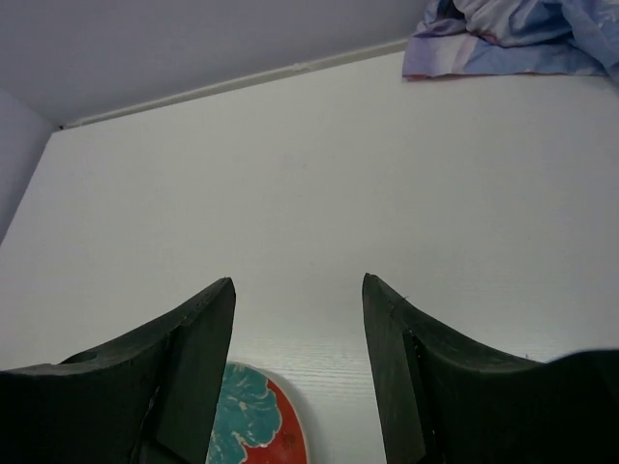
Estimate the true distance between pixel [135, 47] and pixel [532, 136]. Approx. 64 centimeters
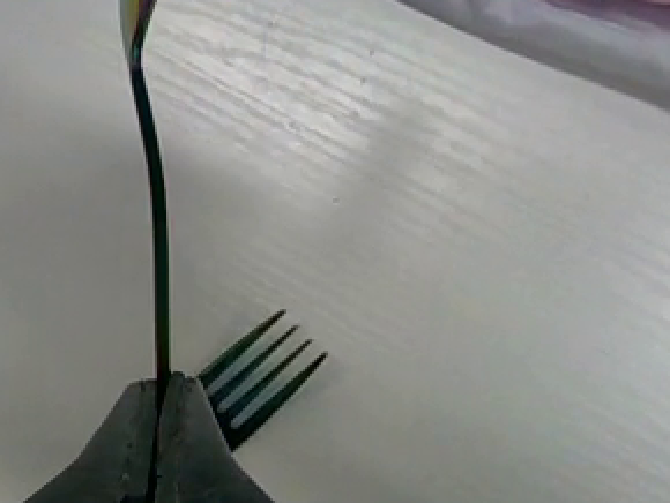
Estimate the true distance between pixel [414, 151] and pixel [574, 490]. Approx. 10 centimeters
